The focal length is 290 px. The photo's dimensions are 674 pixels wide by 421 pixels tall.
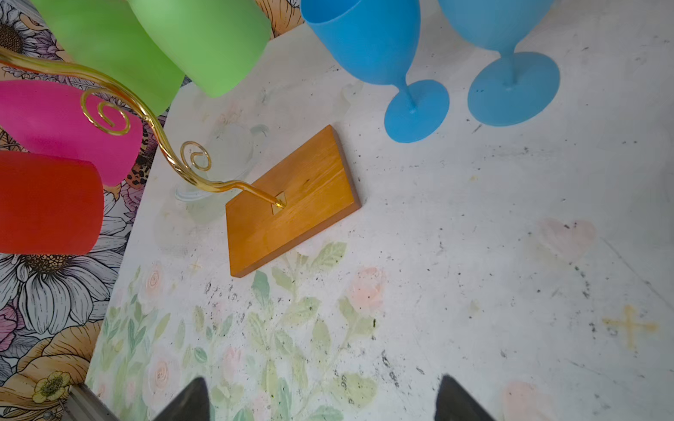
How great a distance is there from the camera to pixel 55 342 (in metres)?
0.590

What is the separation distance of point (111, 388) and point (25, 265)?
30.4 cm

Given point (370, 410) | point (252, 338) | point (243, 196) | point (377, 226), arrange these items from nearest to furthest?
point (370, 410) < point (377, 226) < point (252, 338) < point (243, 196)

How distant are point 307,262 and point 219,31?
0.799 feet

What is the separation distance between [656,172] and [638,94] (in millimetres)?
62

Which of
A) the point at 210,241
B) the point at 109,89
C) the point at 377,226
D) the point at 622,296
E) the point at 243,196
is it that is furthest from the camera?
the point at 210,241

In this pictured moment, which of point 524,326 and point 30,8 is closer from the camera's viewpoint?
point 524,326

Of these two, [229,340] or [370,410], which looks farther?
[229,340]

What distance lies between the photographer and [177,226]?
22.27 inches

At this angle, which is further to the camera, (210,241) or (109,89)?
(210,241)

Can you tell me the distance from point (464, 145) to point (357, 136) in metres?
0.133

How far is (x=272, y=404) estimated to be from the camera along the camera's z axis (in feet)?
1.072

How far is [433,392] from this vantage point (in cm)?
24.9

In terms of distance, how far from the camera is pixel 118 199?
2.310 ft

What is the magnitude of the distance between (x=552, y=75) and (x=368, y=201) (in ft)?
0.662

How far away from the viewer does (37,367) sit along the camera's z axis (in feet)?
1.849

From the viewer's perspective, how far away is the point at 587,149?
0.251 meters

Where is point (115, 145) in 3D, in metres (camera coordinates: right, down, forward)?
(-0.221, -0.061, 0.280)

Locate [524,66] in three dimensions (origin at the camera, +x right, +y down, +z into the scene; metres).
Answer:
(0.180, -0.130, 0.299)

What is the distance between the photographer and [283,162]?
417mm

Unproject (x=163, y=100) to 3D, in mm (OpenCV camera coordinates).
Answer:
(-176, -103, 289)

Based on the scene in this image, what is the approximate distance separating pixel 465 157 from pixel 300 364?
27.6 cm

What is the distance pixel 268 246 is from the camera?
0.382 metres
